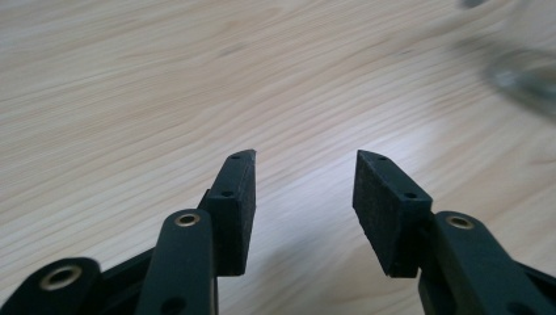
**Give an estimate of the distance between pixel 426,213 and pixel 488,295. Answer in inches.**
1.1 inches.

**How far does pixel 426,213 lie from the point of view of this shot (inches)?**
2.9 inches.

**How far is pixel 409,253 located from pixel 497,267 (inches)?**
1.0 inches.

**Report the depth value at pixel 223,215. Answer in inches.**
3.1 inches.

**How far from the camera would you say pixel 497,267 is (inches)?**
2.2 inches.

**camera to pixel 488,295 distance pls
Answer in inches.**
1.9 inches.

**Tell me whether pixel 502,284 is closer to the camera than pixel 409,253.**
Yes.

